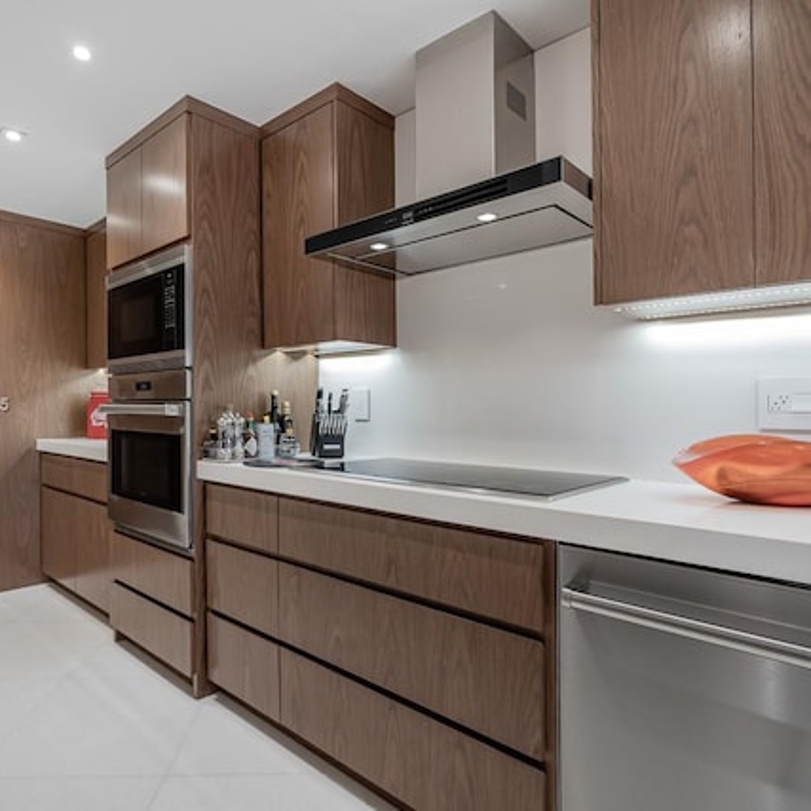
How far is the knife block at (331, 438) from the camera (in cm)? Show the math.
Endpoints: (328, 413), (328, 459)
Actual span ~ 18.6 cm
Span in the image = 459 - 413 = 46 px
Focal length ~ 550 px
Distance = focal length * actual span / span in the image = 550 * 18.6 / 46 = 222.4 cm
